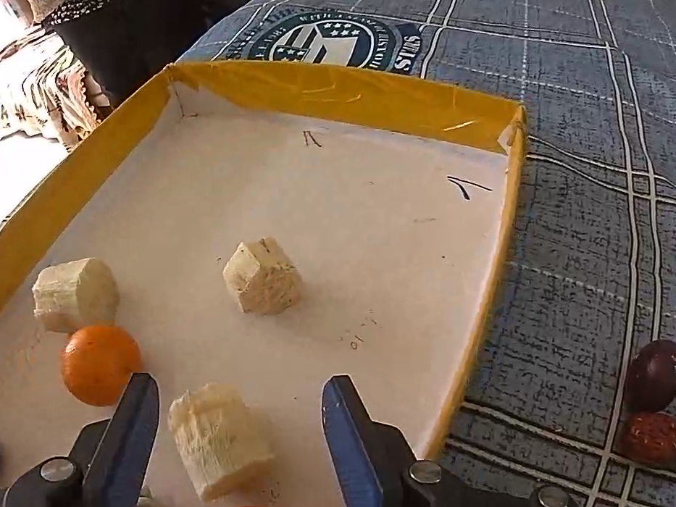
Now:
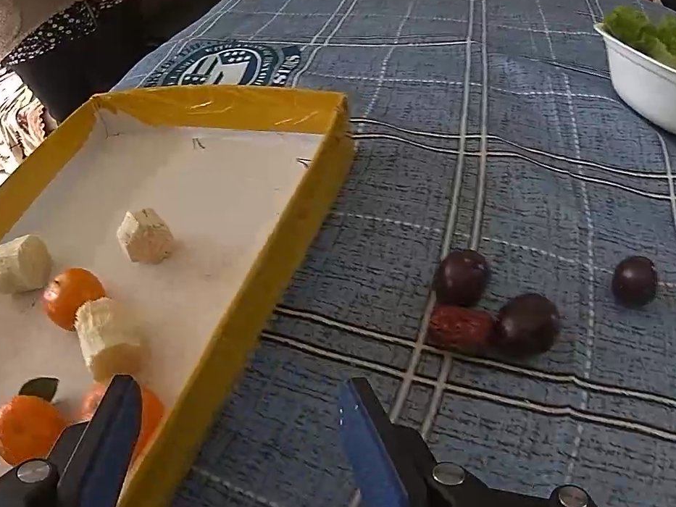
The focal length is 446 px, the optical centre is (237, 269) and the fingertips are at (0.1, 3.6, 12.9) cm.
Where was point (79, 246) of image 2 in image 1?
[157, 277]
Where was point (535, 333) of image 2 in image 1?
out of view
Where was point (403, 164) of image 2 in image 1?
[576, 201]
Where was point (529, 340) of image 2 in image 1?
out of view
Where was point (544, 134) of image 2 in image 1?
out of view
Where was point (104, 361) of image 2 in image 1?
[221, 487]
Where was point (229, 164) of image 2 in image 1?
[359, 173]
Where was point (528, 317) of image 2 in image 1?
out of view
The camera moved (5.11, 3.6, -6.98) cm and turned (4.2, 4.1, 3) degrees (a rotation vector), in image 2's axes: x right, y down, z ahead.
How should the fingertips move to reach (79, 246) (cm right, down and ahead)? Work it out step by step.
In image 1: (157, 277)
Lens distortion: small
With the camera's turn undone = (157, 277) rotated by (-4.2, -4.1, -3) degrees = (125, 315)
Disparity in y = 315 - 246 = 69 px
Pixels from centre = 315 - 269 = 46 px
Depth = (focal length × move down - pixels from centre × move ahead) / disparity = (446 × 3.6 - 46 × (-6.98)) / 69 = (1605.6 - (-321.08)) / 69 = 1926.68 / 69 = 27.9 cm
Right of the camera ≈ -10.4 cm
Down from the camera ≈ -1.5 cm
Offset = (right, down, depth) - fingertips = (-10.4, -1.5, 27.9) - (0.1, 3.6, 12.9) = (-10.5, -5.1, 15.0) cm
Between the fingers? no
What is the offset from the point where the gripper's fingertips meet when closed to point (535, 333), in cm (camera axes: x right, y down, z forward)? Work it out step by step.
In image 1: out of view, so can't triangulate
Depth by eye ≈ 15.2 cm
Right of the camera ≈ 12.3 cm
Down from the camera ≈ 2.6 cm
Offset = (right, down, depth) - fingertips = (12.3, 2.6, 15.2) - (0.1, 3.6, 12.9) = (12.2, -1.0, 2.3) cm
Between the fingers? no
